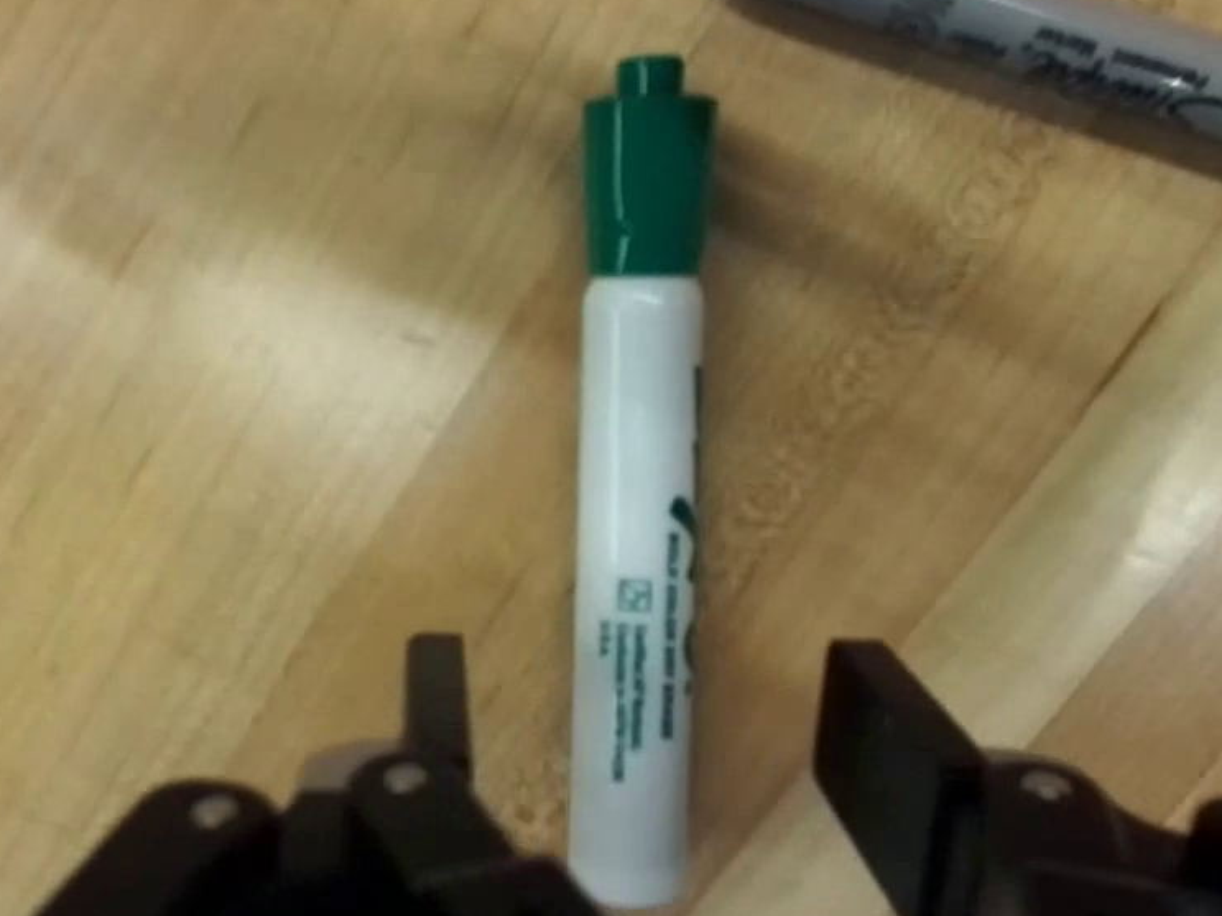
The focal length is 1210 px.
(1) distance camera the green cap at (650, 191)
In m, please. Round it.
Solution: It's roughly 0.16 m from the lens.
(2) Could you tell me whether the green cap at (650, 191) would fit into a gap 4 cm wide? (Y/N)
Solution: Y
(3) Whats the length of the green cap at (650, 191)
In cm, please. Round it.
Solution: That's around 3 cm.
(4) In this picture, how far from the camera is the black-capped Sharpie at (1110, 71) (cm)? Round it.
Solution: It's 16 cm away.
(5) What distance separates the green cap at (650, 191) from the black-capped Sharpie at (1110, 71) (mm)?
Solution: Estimated: 65 mm.
